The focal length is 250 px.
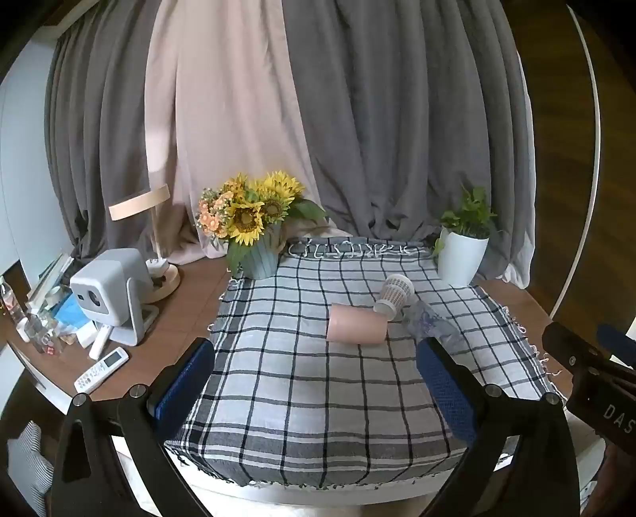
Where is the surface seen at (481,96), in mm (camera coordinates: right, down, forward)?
(457, -475, 423)

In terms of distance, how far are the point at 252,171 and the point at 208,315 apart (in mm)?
418

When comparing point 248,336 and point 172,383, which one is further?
point 248,336

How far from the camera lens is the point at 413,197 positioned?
63.3 cm

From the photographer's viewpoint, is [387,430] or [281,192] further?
[281,192]

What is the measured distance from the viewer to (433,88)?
0.500 metres

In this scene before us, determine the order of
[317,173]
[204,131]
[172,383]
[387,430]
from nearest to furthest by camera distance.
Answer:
[172,383]
[387,430]
[204,131]
[317,173]

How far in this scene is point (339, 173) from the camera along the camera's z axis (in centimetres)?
65.3

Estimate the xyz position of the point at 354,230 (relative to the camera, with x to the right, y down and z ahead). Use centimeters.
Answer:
(12.9, -13.0, 78.3)

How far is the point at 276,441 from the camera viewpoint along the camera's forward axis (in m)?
0.287

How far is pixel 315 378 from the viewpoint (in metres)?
0.389

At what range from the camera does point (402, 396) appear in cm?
34.6

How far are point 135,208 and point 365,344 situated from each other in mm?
597

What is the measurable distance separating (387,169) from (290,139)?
287mm

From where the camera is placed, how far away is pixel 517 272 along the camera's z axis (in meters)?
0.599

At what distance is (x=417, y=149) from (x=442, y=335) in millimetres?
469

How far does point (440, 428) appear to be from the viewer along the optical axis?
28.1 centimetres

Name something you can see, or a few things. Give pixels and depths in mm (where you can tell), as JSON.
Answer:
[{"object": "projector", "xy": [109, 294], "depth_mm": 350}, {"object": "pink cup", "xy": [357, 328], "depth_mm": 426}, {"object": "remote", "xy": [101, 368]}, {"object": "clear patterned glass", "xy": [431, 322]}, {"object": "green plant", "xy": [463, 247], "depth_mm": 537}, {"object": "lamp", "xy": [141, 203], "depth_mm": 457}]
